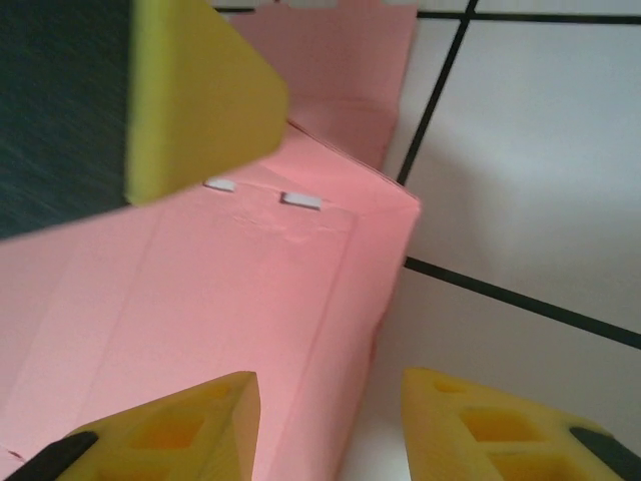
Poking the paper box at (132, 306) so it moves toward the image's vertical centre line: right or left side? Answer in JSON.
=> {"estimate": "left"}
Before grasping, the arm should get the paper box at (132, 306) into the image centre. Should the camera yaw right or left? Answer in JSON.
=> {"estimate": "left"}
